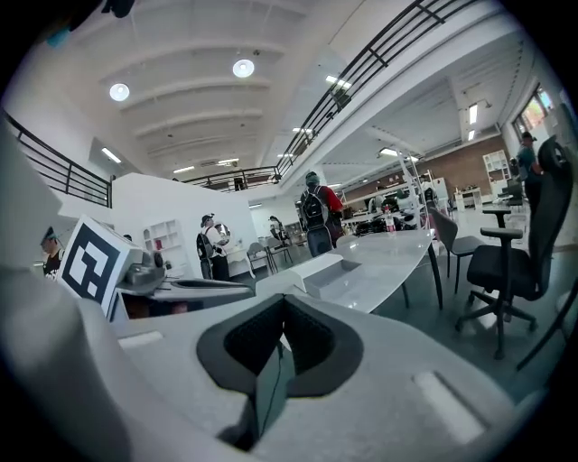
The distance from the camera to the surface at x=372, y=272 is 21 in.
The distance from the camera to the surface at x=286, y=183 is 195 in.
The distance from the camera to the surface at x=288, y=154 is 174 in.
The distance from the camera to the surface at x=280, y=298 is 4 in.
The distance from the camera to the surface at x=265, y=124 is 187 in.
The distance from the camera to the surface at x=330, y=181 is 205 in.
